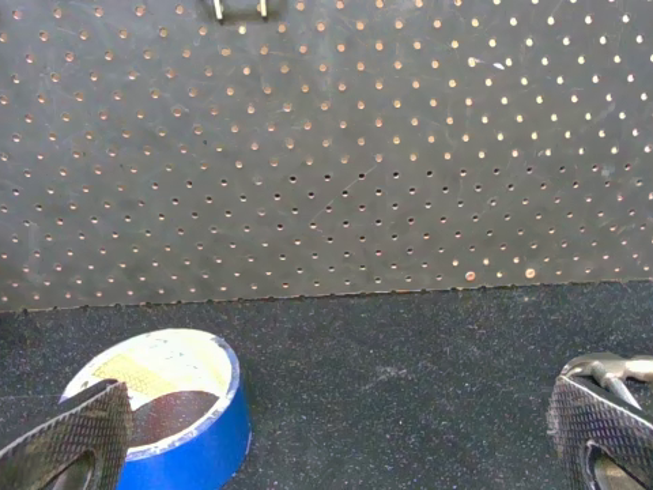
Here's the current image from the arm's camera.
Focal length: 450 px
Relative to my gripper, is the tape roll located at (176, 362) on the left or the right?

Left.

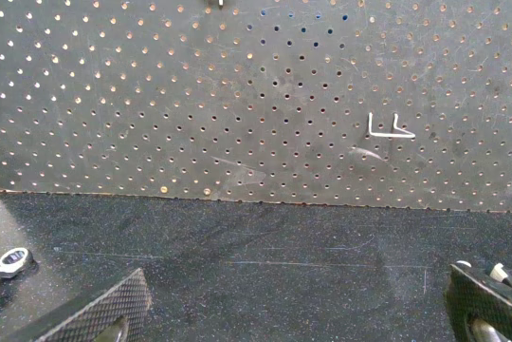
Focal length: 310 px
Relative to my gripper, is the pegboard located at (167, 98) on the left or the right?

Left.

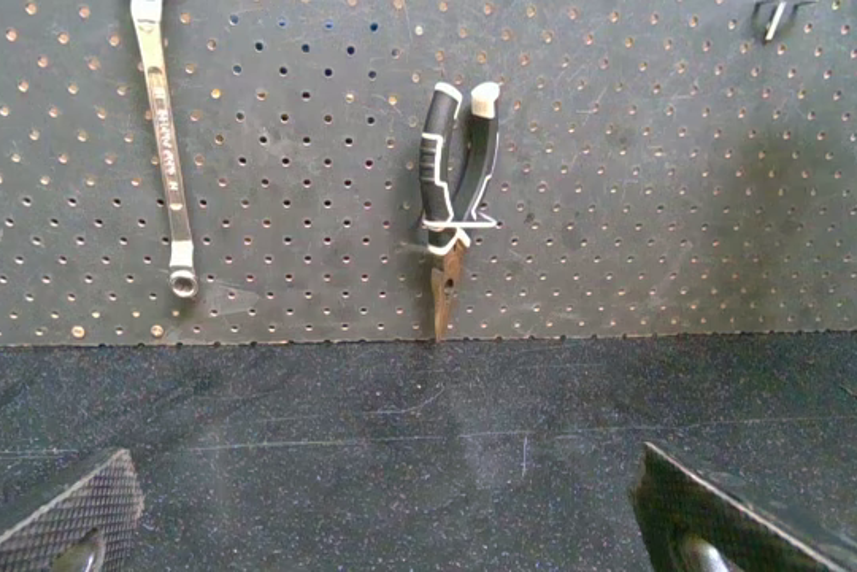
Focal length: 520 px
Relative to my gripper, is the pegboard located at (689, 197) on the left or the right?

Right.

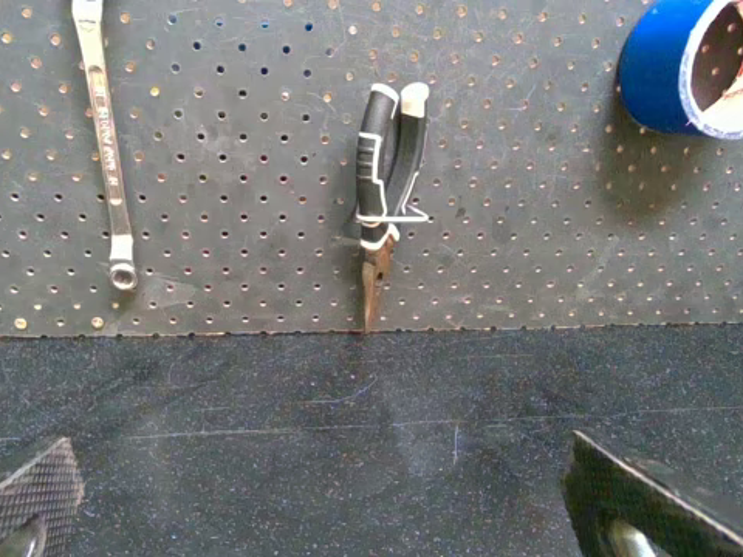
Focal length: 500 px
Relative to my gripper, is the pliers located at (392, 136) on the left or the right?

Right.

